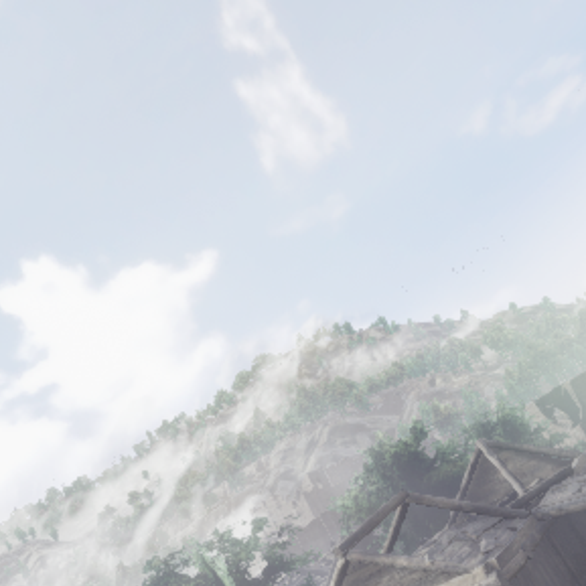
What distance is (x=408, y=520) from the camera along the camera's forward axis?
4365 cm

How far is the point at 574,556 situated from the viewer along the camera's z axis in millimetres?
23355

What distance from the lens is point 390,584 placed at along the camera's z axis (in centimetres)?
2158

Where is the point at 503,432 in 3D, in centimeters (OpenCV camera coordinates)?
(1697, 1128, 4942)

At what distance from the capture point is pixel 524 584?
20004 mm

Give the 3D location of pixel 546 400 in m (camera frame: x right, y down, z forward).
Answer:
(26.99, 11.52, 65.22)

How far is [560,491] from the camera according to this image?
25.0 m

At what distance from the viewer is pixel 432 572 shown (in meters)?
20.6

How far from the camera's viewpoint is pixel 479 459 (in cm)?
3386

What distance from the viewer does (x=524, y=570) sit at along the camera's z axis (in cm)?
2049

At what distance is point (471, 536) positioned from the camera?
21.8 metres

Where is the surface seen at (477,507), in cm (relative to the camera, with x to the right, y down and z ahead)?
(732, 850, 2429)
